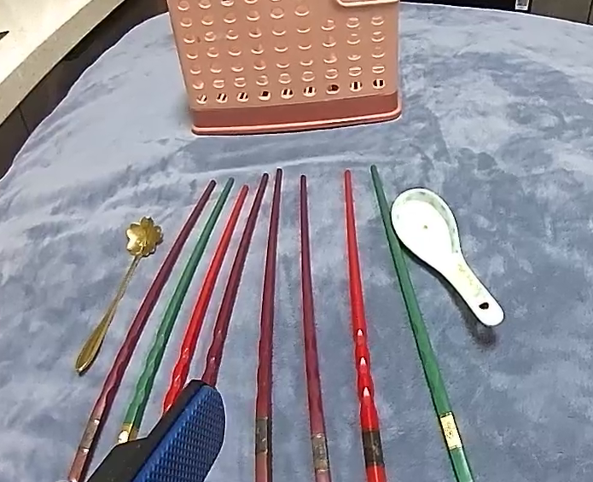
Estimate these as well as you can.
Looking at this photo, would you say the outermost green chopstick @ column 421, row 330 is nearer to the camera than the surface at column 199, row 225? yes
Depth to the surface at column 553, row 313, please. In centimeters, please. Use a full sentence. The surface at column 553, row 313 appears at a camera distance of 28.0 cm.
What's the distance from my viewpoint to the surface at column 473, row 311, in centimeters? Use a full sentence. The camera sees the surface at column 473, row 311 at a depth of 27.4 cm.
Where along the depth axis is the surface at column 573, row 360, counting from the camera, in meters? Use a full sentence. The camera sees the surface at column 573, row 360 at a depth of 0.258 m.
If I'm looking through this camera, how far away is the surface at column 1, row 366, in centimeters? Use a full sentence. Looking through the camera, the surface at column 1, row 366 is about 31.6 cm away.
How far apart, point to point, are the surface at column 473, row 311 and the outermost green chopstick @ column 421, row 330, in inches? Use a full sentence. The 3D distance between the surface at column 473, row 311 and the outermost green chopstick @ column 421, row 330 comes to 1.2 in.
